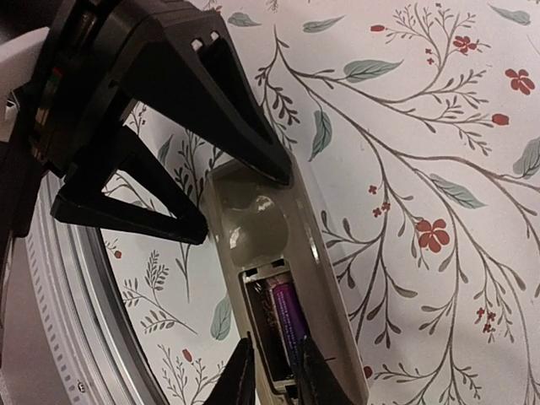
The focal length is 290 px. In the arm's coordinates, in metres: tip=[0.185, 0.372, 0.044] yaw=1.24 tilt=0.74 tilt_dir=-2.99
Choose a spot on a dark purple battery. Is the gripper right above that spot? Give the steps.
Dark purple battery: at (291, 318)
Going straight down, the gripper lands at: (274, 347)
Offset right in the image: about 0.002 m
Offset up in the image: about 0.008 m
Image right, in the arm's axes = (cos(yaw), sin(yaw)) = (cos(1.24), sin(1.24)) = (0.325, 0.946)
Image up, in the arm's axes = (-sin(yaw), cos(yaw)) = (-0.946, 0.325)
Move = offset right * image right + offset up * image up = 0.002 * (0.325, 0.946) + 0.008 * (-0.946, 0.325) = (-0.007, 0.004) m
New position = tip + move = (0.185, 0.372) + (-0.007, 0.004) = (0.178, 0.376) m
Length of the move = sqrt((-0.007)^2 + 0.004^2) = 0.008 m
Lined up (within 0.02 m)? 0.008 < 0.02, so yes
